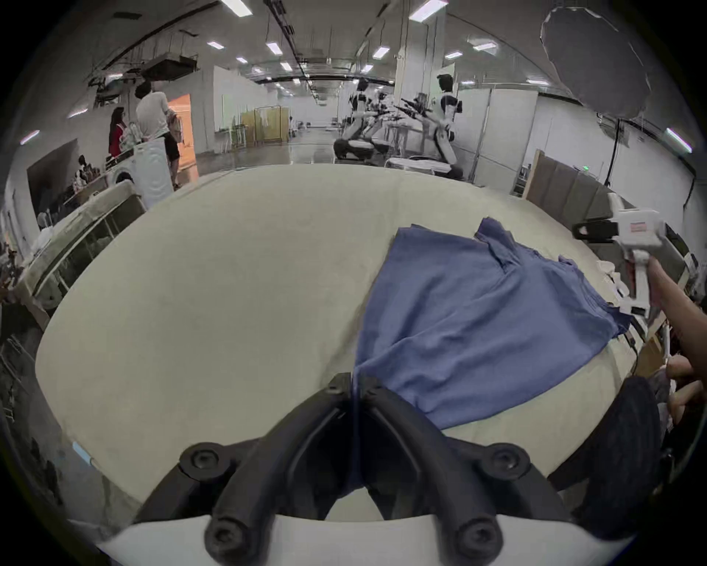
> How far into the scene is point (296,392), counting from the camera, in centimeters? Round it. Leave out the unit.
16
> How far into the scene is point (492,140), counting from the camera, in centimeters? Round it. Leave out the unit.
220
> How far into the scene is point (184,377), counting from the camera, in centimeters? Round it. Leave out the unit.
15
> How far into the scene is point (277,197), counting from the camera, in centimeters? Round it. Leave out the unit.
51
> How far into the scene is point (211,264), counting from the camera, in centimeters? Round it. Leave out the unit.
29
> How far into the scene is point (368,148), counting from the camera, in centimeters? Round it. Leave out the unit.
316
